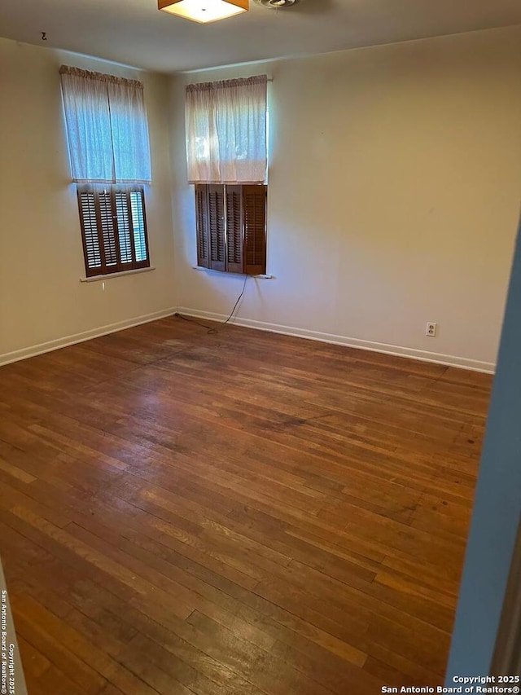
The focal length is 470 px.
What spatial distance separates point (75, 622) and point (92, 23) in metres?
3.69

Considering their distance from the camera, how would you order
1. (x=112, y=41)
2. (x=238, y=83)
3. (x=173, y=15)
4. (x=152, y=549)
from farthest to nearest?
(x=238, y=83) → (x=112, y=41) → (x=173, y=15) → (x=152, y=549)

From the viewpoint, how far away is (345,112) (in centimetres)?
419

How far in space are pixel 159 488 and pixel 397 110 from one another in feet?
11.5

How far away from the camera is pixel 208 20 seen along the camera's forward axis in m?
2.88

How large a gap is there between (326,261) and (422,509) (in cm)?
284

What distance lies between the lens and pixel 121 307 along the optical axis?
204 inches

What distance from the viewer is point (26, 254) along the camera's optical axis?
421 cm

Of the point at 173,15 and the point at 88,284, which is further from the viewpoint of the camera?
the point at 88,284

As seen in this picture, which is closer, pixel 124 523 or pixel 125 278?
pixel 124 523

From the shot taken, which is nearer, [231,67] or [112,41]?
[112,41]

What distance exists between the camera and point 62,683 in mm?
1504

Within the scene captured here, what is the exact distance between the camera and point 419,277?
4199mm

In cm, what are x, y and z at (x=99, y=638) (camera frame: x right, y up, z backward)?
(-56, -102, -166)

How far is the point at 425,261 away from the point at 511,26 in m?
1.75

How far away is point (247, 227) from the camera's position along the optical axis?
16.3 ft

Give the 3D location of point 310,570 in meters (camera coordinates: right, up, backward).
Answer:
(0.21, -0.92, -1.95)

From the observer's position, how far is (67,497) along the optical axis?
7.90ft

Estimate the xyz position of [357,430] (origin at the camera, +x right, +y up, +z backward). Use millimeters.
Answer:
(633, -540, -3084)

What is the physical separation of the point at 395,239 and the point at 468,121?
105cm

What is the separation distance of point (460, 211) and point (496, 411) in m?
3.63

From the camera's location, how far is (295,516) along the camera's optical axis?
227 centimetres

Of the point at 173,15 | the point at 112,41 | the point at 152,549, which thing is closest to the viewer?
the point at 152,549
